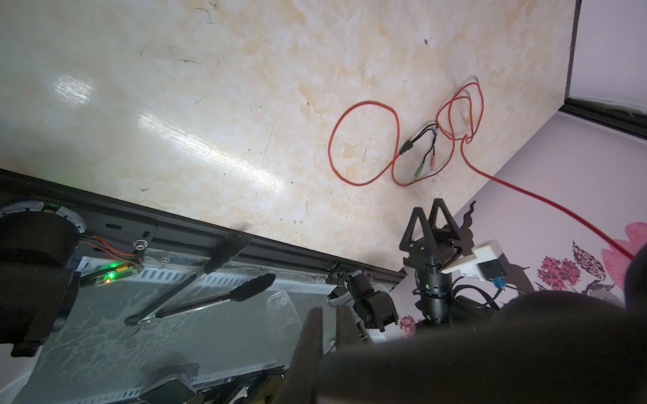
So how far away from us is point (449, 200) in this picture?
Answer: I'd say 0.690 metres.
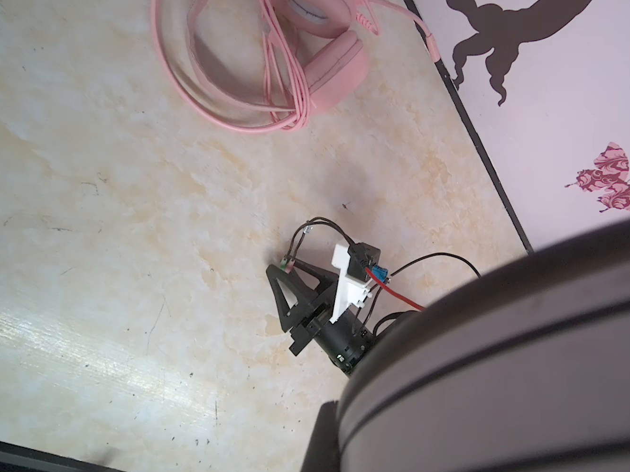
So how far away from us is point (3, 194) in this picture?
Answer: I'd say 0.310 metres.
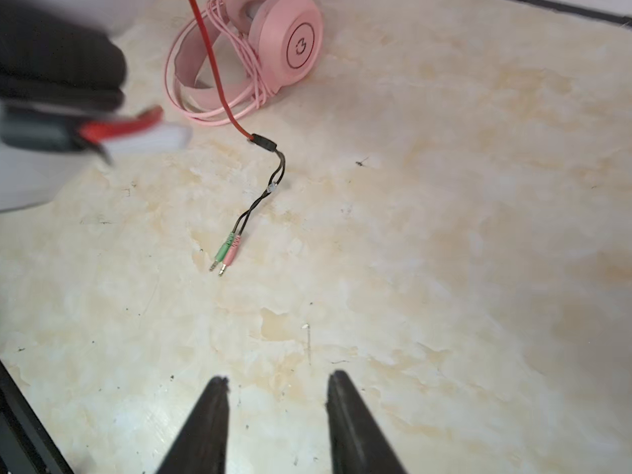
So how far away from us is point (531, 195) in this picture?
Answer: I'd say 0.365 metres.
